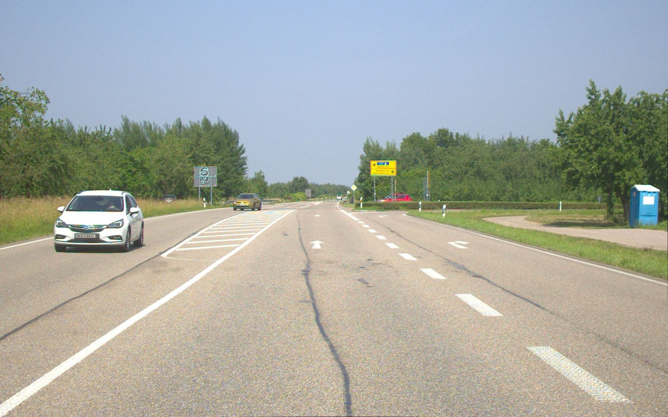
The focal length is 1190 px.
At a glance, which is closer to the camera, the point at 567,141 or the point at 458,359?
the point at 458,359

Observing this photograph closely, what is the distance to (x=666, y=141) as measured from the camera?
64483 millimetres

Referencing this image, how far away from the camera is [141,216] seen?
30.0 meters

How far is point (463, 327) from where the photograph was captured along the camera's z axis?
43.5 feet

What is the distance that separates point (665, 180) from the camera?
6458 centimetres

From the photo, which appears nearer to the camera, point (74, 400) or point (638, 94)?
point (74, 400)

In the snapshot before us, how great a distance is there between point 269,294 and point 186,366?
7.32 metres

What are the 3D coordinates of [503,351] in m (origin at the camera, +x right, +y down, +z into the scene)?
(1.62, 1.38, 11.26)

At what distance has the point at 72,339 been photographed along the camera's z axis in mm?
12027

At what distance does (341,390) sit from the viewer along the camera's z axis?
9009 millimetres

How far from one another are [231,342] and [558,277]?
10.2 metres

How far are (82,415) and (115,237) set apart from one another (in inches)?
844

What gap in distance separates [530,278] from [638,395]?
12023 mm

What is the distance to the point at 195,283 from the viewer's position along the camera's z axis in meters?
19.4

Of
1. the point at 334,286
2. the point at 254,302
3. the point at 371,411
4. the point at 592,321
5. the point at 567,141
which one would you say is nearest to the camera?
the point at 371,411

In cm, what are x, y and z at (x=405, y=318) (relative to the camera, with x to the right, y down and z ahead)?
(88, 136, 1428)

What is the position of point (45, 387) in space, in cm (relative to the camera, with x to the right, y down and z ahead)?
(-217, 138, 902)

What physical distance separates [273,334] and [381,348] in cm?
160

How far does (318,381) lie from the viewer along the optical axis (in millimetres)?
9386

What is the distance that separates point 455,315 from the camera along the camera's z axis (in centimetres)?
1451

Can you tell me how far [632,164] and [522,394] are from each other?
57769 millimetres

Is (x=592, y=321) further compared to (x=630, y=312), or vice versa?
(x=630, y=312)

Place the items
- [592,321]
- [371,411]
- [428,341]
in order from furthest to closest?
[592,321], [428,341], [371,411]
